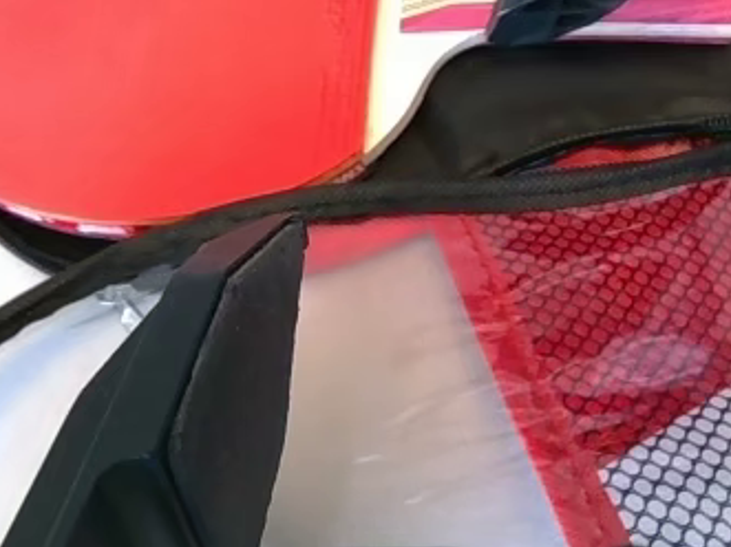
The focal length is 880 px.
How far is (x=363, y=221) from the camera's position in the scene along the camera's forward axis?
9.12 inches

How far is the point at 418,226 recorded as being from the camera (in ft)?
0.76

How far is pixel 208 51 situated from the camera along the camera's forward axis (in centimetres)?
26.5

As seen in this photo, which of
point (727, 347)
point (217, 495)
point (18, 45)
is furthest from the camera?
point (18, 45)

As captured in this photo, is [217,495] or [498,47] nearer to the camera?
[217,495]

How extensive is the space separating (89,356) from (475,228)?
104 mm

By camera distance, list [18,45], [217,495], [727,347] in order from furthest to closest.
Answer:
1. [18,45]
2. [727,347]
3. [217,495]

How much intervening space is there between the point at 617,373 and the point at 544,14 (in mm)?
102

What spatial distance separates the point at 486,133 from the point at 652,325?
7.5 cm

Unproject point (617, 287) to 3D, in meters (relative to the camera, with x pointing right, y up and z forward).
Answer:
(0.061, -0.004, 0.208)

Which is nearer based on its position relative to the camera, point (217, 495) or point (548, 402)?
point (217, 495)

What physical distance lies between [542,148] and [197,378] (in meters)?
0.16

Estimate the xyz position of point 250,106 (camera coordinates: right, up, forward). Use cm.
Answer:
(-3.2, 4.8, 25.3)

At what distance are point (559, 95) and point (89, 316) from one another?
0.464 feet

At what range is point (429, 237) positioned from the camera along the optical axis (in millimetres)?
234

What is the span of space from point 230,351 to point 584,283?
131 mm

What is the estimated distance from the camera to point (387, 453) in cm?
21.1

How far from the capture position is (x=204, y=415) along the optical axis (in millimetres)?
90

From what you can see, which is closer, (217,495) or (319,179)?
(217,495)

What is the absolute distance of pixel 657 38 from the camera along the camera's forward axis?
0.24 meters

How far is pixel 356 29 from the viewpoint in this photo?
26.0cm

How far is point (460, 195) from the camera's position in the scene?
0.736 ft

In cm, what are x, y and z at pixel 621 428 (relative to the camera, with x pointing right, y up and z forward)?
(5.6, -3.4, 18.9)
